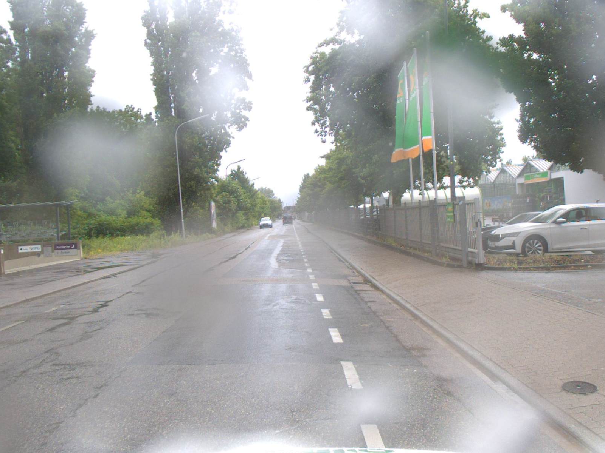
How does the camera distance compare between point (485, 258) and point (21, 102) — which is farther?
point (21, 102)

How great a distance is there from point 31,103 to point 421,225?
178ft

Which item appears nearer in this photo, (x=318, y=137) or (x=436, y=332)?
(x=436, y=332)

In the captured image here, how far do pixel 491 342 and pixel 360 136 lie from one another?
79.8ft

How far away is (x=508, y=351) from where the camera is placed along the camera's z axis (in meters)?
6.82

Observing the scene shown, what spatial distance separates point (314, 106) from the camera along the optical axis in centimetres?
2783

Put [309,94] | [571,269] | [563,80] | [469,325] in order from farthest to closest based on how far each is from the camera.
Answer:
[309,94] → [563,80] → [571,269] → [469,325]

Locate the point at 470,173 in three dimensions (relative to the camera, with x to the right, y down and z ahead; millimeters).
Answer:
(7529, -2270, 27129)

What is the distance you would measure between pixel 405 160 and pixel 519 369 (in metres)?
18.5

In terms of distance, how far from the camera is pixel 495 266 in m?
14.7

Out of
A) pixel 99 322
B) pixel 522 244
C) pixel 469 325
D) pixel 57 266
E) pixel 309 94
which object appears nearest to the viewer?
pixel 469 325

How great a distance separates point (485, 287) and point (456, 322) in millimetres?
3128

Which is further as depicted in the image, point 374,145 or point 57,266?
point 57,266

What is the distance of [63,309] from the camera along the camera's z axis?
39.7 feet

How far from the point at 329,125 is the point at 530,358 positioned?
78.1 feet

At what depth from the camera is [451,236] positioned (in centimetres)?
1750

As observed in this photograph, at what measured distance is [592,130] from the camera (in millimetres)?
14506

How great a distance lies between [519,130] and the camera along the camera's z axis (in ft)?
53.8

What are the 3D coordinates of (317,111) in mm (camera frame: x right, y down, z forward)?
(762, -5432, 30051)

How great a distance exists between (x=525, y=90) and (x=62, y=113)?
5751 centimetres

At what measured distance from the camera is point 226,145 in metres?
62.7

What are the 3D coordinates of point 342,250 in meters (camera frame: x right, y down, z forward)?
(1.82, 1.05, 27.97)

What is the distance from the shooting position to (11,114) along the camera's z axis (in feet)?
186
